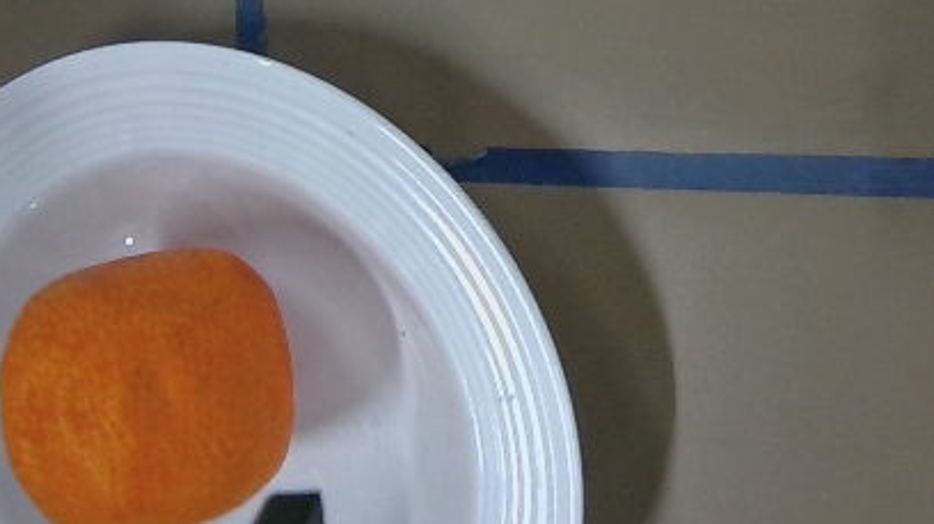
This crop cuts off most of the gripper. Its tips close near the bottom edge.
Measured only along the gripper's pointing direction, how far away from the fingertips is the orange @ (145, 364)? [cm] -> 9.1 cm
What side-to-side motion aligns the claw with the orange @ (145, 364)? [cm] -> 11.2 cm left
Are my fingertips within 6.9 cm of the round white plate @ (436, 431)? Answer yes or no. -> No
